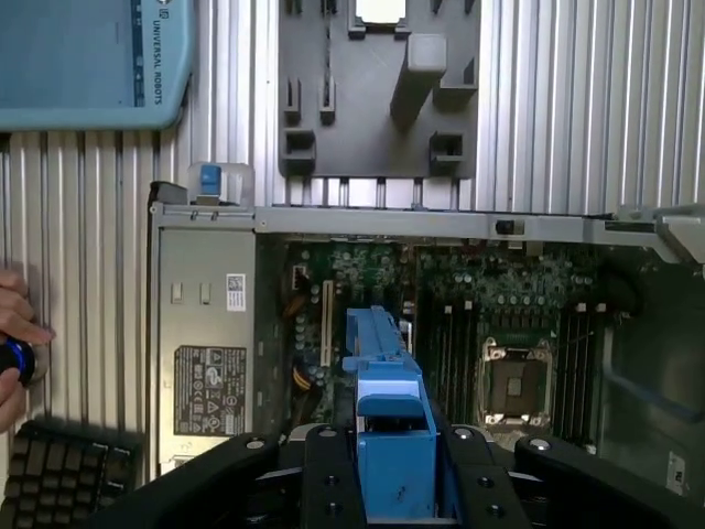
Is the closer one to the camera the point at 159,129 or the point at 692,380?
the point at 692,380

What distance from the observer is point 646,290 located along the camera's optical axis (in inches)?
15.14

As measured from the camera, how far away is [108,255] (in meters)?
0.469

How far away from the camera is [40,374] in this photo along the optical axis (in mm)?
466

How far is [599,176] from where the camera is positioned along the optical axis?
1.505 feet

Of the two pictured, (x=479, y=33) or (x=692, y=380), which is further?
(x=479, y=33)

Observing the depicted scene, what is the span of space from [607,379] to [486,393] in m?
0.125

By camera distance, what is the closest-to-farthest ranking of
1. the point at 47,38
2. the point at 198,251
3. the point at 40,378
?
the point at 198,251
the point at 47,38
the point at 40,378

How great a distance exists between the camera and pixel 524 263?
0.446 metres

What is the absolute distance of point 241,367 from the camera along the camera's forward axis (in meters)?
0.302

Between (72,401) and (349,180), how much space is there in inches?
15.50

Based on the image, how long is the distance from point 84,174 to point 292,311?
28.8 cm

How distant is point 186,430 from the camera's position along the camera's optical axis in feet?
0.997

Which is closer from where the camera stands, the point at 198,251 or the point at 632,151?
the point at 198,251

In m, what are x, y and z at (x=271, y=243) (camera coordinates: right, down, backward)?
(-0.065, -0.021, -0.350)

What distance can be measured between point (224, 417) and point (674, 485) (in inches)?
14.23

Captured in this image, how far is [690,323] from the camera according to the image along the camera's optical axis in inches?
12.88

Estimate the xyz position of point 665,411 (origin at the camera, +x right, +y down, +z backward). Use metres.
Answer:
(0.261, 0.118, -0.357)

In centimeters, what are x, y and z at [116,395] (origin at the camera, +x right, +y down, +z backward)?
(-26.3, 14.0, -48.0)

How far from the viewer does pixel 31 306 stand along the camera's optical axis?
45.6 cm

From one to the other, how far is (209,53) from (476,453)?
0.472 m

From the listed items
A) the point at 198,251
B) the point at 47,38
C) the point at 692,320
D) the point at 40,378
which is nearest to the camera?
the point at 198,251

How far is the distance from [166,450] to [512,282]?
349 mm
